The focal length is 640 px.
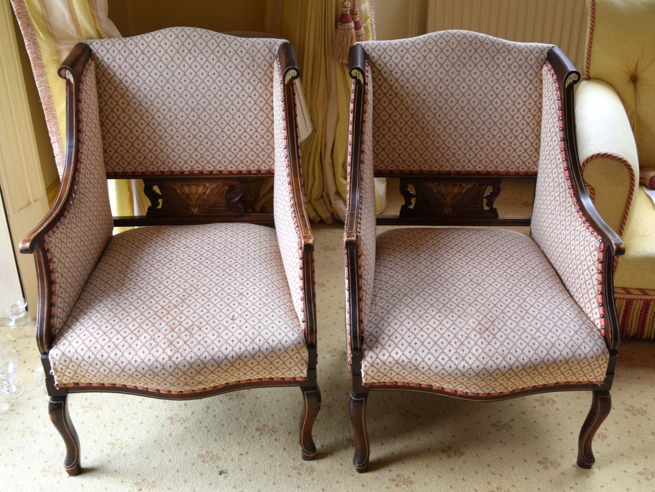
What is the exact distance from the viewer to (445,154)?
1616mm

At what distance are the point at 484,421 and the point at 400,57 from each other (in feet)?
3.07

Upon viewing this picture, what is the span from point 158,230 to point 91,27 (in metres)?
0.62

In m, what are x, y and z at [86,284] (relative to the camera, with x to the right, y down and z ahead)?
(-0.54, 0.09, 1.43)

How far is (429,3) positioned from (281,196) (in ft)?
4.81

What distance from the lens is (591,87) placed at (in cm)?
189

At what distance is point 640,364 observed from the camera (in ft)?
5.89

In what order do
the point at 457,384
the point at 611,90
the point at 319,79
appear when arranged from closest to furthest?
the point at 457,384, the point at 611,90, the point at 319,79

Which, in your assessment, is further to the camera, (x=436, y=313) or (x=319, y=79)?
(x=319, y=79)

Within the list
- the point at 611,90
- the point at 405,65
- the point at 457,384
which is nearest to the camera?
the point at 457,384

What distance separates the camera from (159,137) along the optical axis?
1.60 meters

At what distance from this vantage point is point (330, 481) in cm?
145

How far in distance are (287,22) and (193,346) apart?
147cm

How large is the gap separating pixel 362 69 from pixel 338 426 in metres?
0.87

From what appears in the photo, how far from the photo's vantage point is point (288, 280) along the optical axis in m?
1.44

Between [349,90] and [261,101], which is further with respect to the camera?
[349,90]

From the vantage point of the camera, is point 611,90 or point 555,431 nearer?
point 555,431

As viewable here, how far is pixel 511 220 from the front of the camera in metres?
1.68

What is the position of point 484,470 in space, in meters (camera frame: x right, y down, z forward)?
(0.37, 0.52, 1.48)

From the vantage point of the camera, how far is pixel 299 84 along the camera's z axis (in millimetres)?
2232

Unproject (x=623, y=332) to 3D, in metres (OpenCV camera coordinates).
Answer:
(0.86, 0.25, 1.86)

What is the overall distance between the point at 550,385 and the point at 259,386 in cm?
60

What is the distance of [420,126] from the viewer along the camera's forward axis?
160 cm
